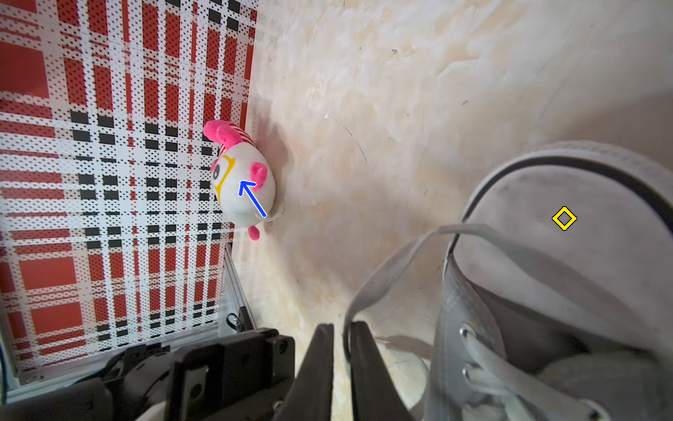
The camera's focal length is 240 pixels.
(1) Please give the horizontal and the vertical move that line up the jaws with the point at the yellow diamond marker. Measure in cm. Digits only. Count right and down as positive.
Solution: [7.6, -4.9]
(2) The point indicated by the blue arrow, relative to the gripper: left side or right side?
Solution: left
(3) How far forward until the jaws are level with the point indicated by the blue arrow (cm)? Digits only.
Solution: 24.5
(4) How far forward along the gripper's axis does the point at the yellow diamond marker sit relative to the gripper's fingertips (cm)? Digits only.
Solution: 0.8
